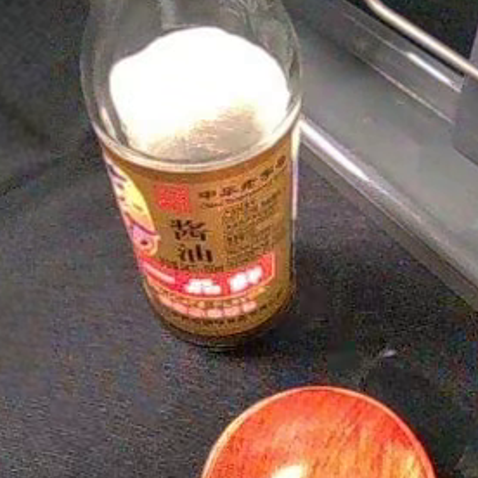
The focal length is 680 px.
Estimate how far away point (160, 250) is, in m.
0.17
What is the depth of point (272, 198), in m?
0.16
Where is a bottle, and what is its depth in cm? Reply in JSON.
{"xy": [189, 68], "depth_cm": 13.0}
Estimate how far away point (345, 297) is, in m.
0.23
